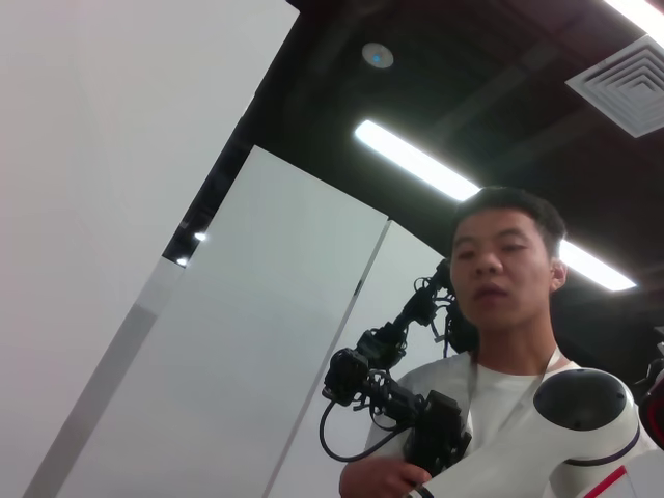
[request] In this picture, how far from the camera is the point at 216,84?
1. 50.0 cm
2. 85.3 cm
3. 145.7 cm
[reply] 2
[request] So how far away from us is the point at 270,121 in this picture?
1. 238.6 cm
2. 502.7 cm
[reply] 2
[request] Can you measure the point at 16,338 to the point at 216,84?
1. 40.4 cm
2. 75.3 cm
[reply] 1
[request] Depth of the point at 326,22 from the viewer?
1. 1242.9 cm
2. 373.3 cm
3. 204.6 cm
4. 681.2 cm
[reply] 2
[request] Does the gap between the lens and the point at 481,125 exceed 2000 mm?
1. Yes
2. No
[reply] 1
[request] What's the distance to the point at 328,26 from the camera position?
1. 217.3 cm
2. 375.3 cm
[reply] 2
